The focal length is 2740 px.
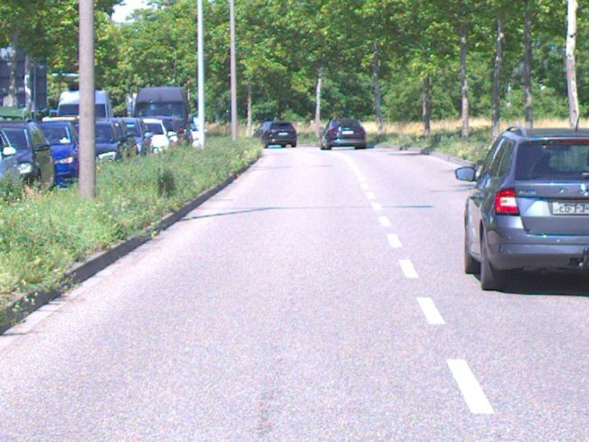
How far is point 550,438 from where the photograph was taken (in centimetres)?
1271

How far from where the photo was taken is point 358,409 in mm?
13737

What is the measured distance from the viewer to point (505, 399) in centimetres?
1427

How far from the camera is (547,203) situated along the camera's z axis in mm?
22727

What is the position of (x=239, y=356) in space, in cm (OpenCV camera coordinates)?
(-33, 81, 1650)

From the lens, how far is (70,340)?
1743 cm

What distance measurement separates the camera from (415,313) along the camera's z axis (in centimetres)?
2040

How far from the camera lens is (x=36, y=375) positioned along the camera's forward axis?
49.4 ft

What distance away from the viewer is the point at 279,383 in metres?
15.0

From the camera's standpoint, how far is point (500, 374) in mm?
15729

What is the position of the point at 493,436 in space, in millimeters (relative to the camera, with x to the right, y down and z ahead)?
(918, 987, 12677)

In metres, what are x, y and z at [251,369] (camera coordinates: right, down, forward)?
(-0.25, 0.84, 15.74)
